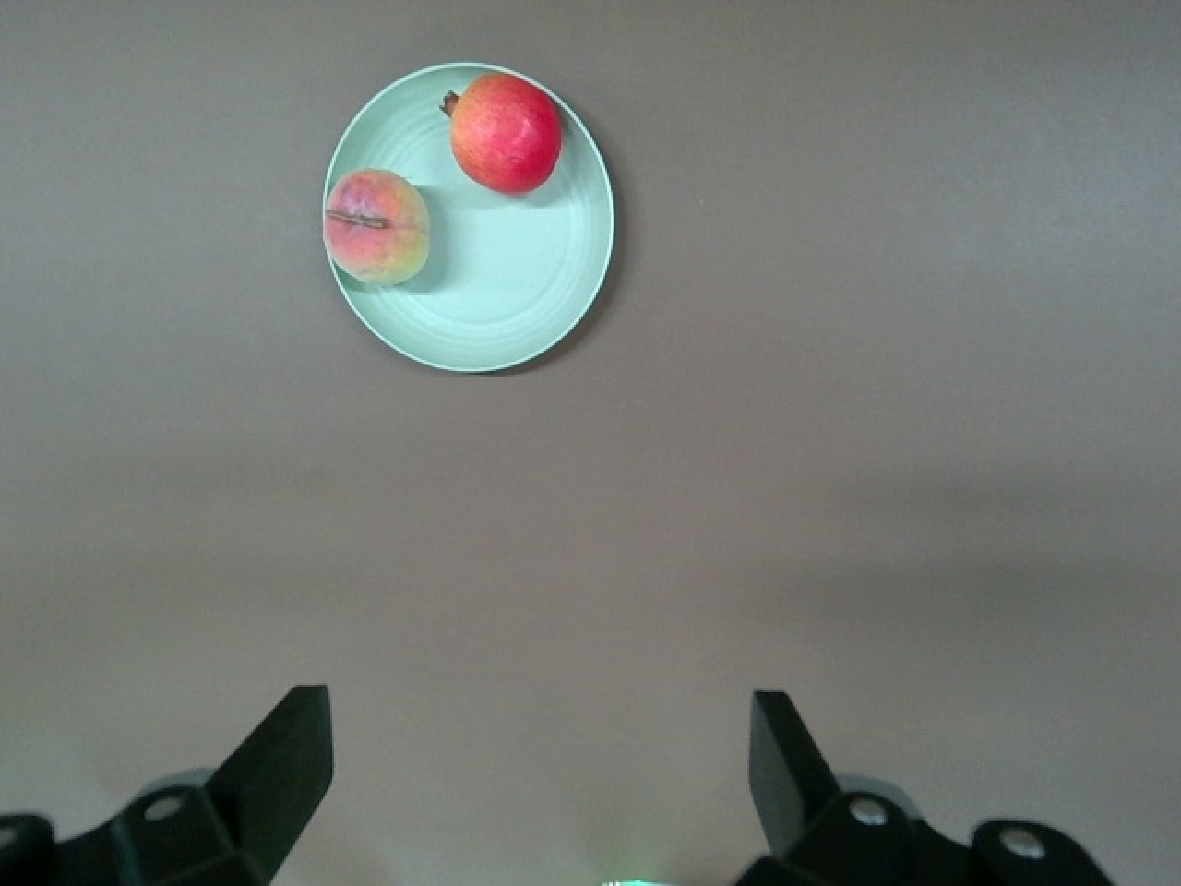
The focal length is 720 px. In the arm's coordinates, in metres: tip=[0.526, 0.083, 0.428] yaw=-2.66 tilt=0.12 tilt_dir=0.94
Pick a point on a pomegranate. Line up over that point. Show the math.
Pomegranate: pixel (506, 124)
Going straight down, the gripper lands at: (633, 430)
Offset right in the image ≈ -0.082 m
Offset up in the image ≈ 0.219 m
Image right, in the arm's axes = (cos(yaw), sin(yaw)) = (cos(-2.66), sin(-2.66)) = (-0.886, -0.463)
Image up, in the arm's axes = (-sin(yaw), cos(yaw)) = (0.463, -0.886)
Move = offset right · image right + offset up · image up = -0.082 · (-0.886, -0.463) + 0.219 · (0.463, -0.886) = (0.174, -0.156) m
New position = tip + move = (0.526, 0.083) + (0.174, -0.156) = (0.700, -0.073) m
Distance to move = √(0.174² + (-0.156)²) = 0.234 m
Lined up already (within 0.02 m)? 0.234 ≥ 0.02, so no
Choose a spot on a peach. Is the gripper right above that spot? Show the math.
Peach: pixel (375, 213)
Going straight down, the gripper lands at: (633, 430)
Offset right in the image ≈ -0.182 m
Offset up in the image ≈ 0.166 m
Image right, in the arm's axes = (cos(yaw), sin(yaw)) = (cos(-2.66), sin(-2.66)) = (-0.886, -0.463)
Image up, in the arm's axes = (-sin(yaw), cos(yaw)) = (0.463, -0.886)
Move = offset right · image right + offset up · image up = -0.182 · (-0.886, -0.463) + 0.166 · (0.463, -0.886) = (0.238, -0.063) m
New position = tip + move = (0.526, 0.083) + (0.238, -0.063) = (0.764, 0.020) m
Distance to move = √(0.238² + (-0.063)²) = 0.246 m
Lined up (within 0.02 m)? 0.246 ≥ 0.02, so no
